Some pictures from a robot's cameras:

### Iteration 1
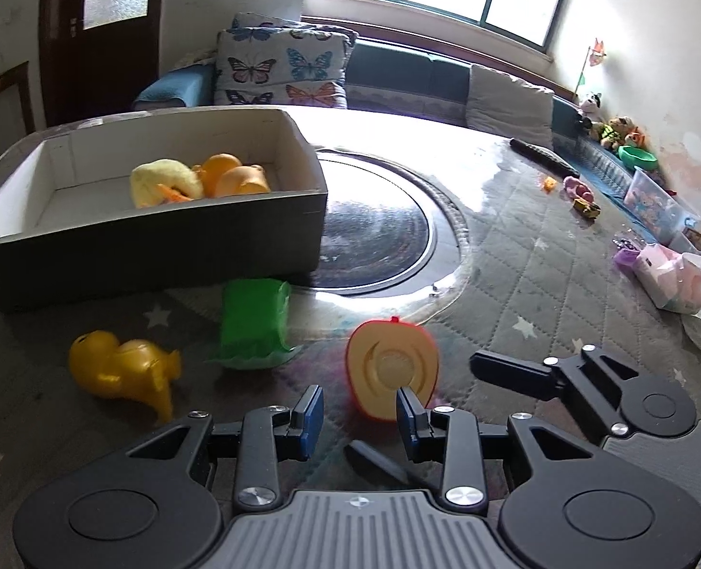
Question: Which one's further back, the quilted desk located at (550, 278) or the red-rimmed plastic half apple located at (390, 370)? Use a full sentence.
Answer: Given the quilted desk located at (550, 278) and the red-rimmed plastic half apple located at (390, 370), the farther one from the lens is the quilted desk.


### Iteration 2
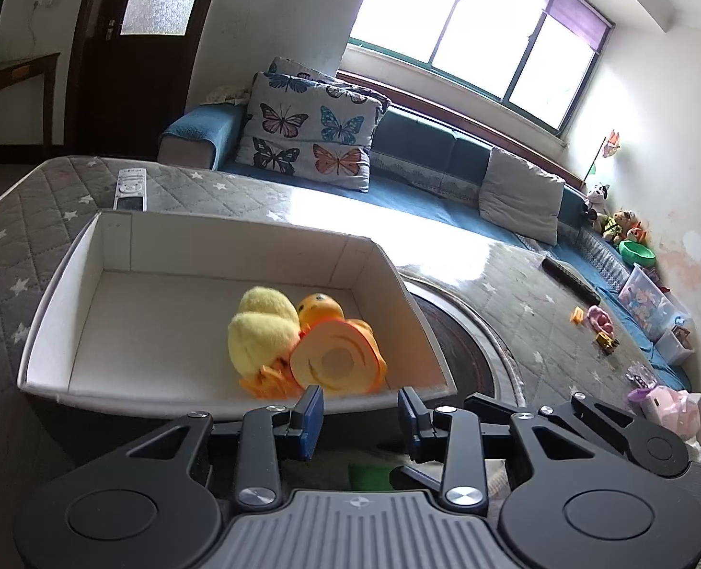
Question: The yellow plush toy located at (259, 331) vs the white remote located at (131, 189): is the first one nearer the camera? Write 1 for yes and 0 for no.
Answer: 1


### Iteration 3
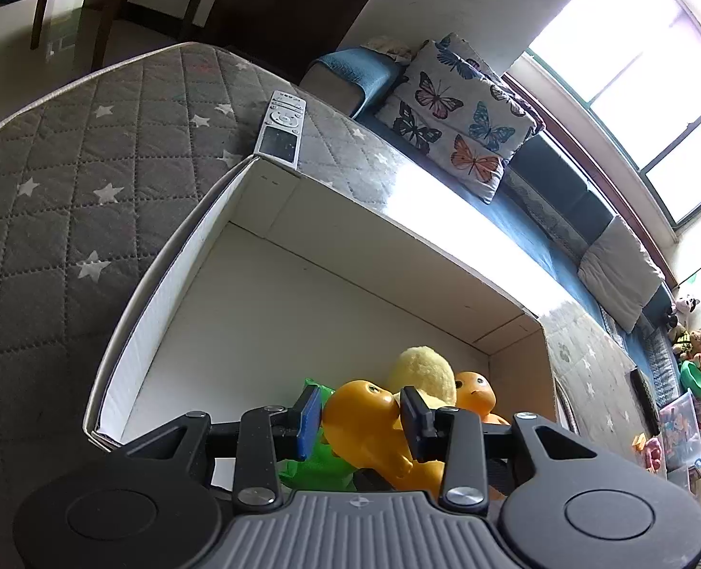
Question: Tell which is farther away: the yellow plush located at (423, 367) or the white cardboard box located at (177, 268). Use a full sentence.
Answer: Ranking the yellow plush located at (423, 367) and the white cardboard box located at (177, 268) by depth, the farther comes out as the yellow plush.

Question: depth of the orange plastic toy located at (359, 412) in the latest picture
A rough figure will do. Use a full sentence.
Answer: Measured from the camera, the orange plastic toy located at (359, 412) in the latest picture is 5 inches away.

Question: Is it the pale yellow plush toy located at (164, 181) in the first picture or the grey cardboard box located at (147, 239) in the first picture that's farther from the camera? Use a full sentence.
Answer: Between the pale yellow plush toy located at (164, 181) in the first picture and the grey cardboard box located at (147, 239) in the first picture, the one lying at greater depth is the pale yellow plush toy.

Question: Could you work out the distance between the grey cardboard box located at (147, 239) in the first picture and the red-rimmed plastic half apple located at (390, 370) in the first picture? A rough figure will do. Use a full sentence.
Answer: In the real scene, the grey cardboard box located at (147, 239) in the first picture and the red-rimmed plastic half apple located at (390, 370) in the first picture are separated by 7 inches, point to point.

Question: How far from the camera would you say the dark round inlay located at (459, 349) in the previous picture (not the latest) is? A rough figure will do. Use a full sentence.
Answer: From the lens, the dark round inlay located at (459, 349) in the previous picture (not the latest) is about 15 inches away.

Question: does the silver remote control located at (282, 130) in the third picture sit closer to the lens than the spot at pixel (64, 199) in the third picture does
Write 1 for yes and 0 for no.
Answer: 0

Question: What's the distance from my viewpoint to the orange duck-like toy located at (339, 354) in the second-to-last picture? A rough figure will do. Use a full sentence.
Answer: From the lens, the orange duck-like toy located at (339, 354) in the second-to-last picture is about 9 inches away.

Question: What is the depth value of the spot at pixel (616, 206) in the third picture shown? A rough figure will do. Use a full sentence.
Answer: The spot at pixel (616, 206) in the third picture shown has a depth from the camera of 71 inches.

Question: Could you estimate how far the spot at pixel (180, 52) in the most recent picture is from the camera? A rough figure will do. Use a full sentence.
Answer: Measured from the camera, the spot at pixel (180, 52) in the most recent picture is 15 inches away.

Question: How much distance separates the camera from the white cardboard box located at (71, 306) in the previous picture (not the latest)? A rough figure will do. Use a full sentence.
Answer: The camera sees the white cardboard box located at (71, 306) in the previous picture (not the latest) at a depth of 8 inches.

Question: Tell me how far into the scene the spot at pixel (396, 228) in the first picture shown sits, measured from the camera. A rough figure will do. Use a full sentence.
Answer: The depth of the spot at pixel (396, 228) in the first picture shown is 14 inches.

